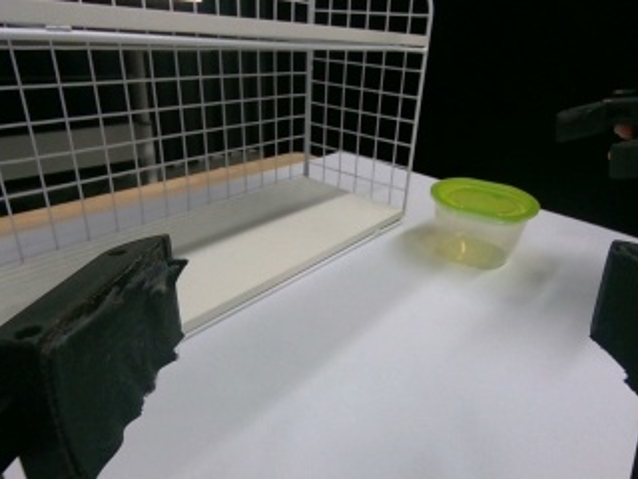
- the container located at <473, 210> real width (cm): 8
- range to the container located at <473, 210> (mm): 376
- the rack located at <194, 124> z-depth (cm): 54
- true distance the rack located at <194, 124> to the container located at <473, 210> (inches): 14
